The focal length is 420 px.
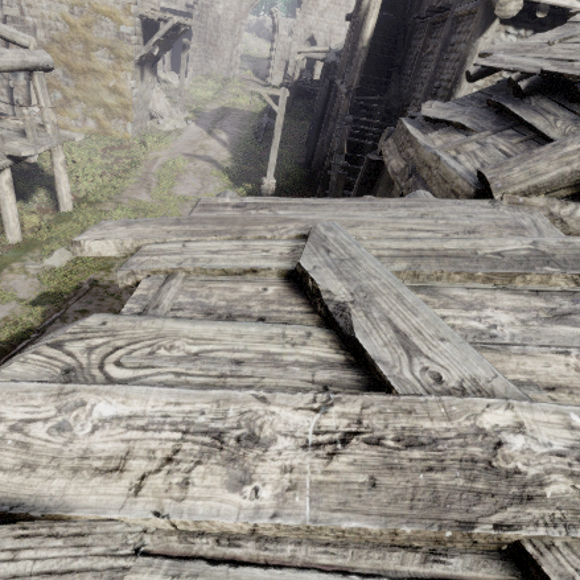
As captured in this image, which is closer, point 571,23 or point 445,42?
point 571,23

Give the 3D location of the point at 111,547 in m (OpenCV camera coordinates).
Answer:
(-0.50, 0.71, 1.21)

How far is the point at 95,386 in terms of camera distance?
163 centimetres

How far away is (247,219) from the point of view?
10.9 feet

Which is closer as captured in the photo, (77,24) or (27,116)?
(27,116)

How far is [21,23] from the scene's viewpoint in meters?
19.0

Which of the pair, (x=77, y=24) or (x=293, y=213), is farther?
(x=77, y=24)

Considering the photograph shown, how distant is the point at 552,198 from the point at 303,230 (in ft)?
8.20

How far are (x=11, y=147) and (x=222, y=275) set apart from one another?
11546mm

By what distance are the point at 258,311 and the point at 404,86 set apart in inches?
647

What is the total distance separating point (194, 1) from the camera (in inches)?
1357

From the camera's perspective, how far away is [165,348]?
1.89 meters

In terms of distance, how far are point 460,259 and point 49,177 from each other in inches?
741

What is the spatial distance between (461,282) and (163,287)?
1.74m

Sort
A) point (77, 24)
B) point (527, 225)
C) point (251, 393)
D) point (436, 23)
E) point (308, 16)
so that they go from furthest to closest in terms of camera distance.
point (308, 16) > point (77, 24) > point (436, 23) > point (527, 225) > point (251, 393)

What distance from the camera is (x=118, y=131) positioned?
21.8 m

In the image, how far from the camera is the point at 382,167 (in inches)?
322

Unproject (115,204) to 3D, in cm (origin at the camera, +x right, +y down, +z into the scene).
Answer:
(-642, -317, 1507)

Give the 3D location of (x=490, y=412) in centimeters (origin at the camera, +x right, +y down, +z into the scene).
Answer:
(68, 41, 150)

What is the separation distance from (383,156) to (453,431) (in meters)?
6.89

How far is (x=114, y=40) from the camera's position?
19.6 metres

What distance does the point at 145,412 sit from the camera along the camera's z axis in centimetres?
153

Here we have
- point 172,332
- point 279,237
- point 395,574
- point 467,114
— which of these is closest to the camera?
point 395,574
